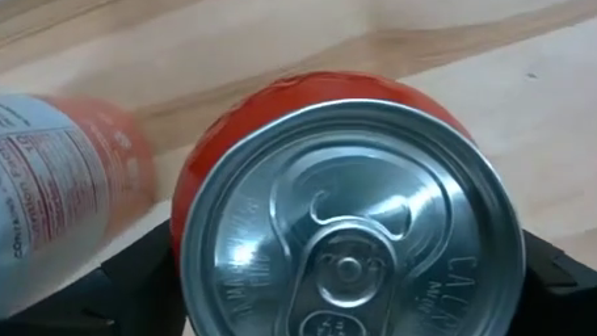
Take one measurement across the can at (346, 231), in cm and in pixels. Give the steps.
Physical size: about 6.0 cm
Edge pixels: (173, 231), (520, 231)
Apparent size = 520 - 173 = 347 px
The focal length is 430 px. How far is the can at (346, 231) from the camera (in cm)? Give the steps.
Distance from the camera = focal length * physical size / apparent size = 430 * 6.0 / 347 = 7.4 cm
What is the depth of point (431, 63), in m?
0.178
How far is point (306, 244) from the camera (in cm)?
7.4
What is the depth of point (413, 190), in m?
0.074
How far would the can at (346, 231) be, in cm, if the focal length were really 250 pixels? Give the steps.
Distance from the camera = focal length * physical size / apparent size = 250 * 6.0 / 347 = 4.3 cm
